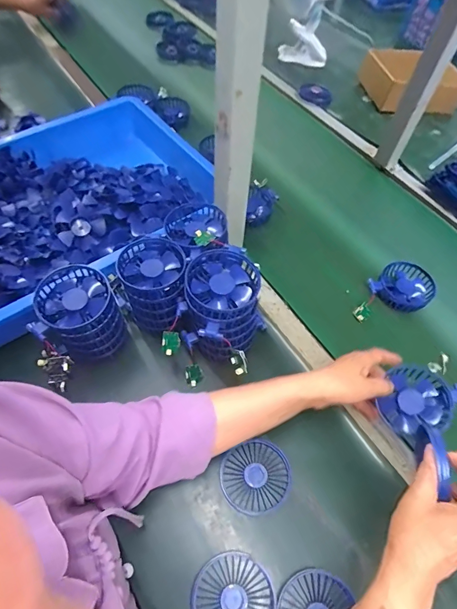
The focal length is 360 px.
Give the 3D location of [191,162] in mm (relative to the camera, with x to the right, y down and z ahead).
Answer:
(-79, -305, 808)

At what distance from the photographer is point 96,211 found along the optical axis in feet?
1.94

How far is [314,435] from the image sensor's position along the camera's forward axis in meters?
0.51

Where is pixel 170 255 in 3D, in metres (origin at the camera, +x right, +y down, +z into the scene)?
(-0.080, -0.065, 0.504)

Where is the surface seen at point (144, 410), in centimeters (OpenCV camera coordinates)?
(-9.4, 12.0, 40.2)

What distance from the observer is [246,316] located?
0.45 meters

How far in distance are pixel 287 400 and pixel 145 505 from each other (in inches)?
8.86

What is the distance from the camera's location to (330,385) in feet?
1.39

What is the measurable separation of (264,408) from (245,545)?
0.16 m

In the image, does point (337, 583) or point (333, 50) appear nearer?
point (337, 583)

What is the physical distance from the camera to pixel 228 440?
424 millimetres

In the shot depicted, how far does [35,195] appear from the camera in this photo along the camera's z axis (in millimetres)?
646

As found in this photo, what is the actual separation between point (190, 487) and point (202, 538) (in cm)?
5.8

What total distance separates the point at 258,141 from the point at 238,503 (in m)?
0.68

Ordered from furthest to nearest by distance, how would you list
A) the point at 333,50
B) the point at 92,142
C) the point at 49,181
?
the point at 333,50, the point at 92,142, the point at 49,181

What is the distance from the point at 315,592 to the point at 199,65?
3.615ft

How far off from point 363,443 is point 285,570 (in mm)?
188

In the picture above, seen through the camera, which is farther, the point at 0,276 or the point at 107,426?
the point at 0,276

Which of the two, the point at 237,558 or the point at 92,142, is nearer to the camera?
the point at 237,558

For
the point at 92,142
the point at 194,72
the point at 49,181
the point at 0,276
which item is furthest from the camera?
the point at 194,72

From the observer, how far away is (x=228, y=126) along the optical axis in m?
0.46

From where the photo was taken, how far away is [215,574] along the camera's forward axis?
391 millimetres

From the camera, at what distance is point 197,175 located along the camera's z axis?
2.692ft
